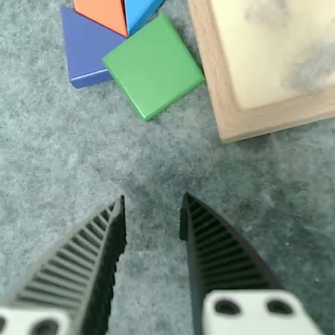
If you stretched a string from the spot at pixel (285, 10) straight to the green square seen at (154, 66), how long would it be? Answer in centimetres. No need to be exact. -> 6 centimetres
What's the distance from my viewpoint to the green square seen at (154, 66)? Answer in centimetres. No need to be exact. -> 14 centimetres
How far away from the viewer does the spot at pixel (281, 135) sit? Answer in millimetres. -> 139 millimetres
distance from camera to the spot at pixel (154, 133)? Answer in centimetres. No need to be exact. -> 15 centimetres
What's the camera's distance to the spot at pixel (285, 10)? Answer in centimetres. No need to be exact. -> 14 centimetres
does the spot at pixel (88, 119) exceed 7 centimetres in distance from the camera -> Yes
